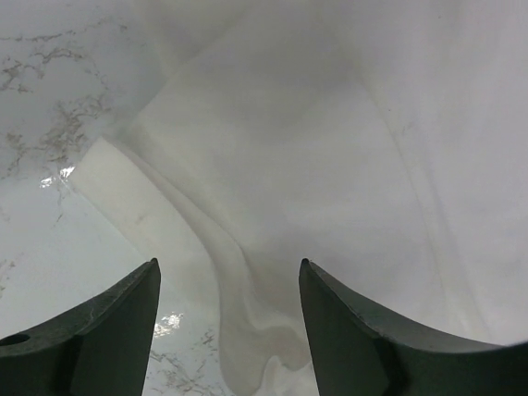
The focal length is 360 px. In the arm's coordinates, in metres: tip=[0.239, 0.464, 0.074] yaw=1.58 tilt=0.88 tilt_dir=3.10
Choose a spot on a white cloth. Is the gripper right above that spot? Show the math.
White cloth: at (347, 134)
Going straight down, the gripper lands at: (223, 261)
Offset right in the picture ≈ 0.067 m
Offset up in the picture ≈ 0.068 m
Picture right, in the arm's axes = (cos(yaw), sin(yaw)) = (cos(1.58), sin(1.58)) = (-0.009, 1.000)
Picture up, in the arm's axes = (-sin(yaw), cos(yaw)) = (-1.000, -0.009)
Move = offset right × picture right + offset up × picture up = 0.067 × (-0.009, 1.000) + 0.068 × (-1.000, -0.009) = (-0.069, 0.066) m
Target = tip + move = (0.239, 0.464) + (-0.069, 0.066) = (0.170, 0.530) m
Length of the move = √((-0.069)² + 0.066²) = 0.095 m
Lined up (within 0.02 m)? 0.095 ≥ 0.02, so no
